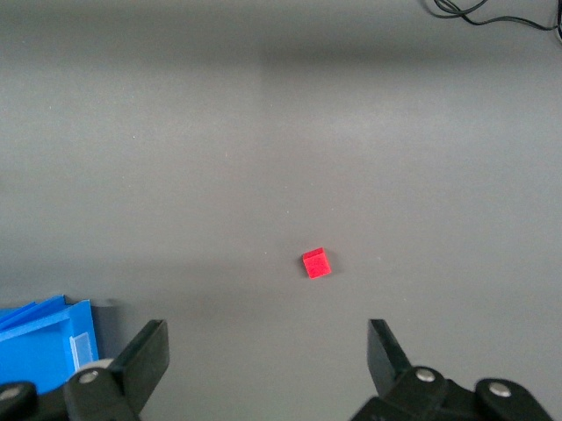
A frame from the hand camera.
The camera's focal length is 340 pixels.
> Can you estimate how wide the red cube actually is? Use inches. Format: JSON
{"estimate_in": 1.6}
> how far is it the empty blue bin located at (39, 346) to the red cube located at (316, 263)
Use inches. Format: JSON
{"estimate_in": 20.2}
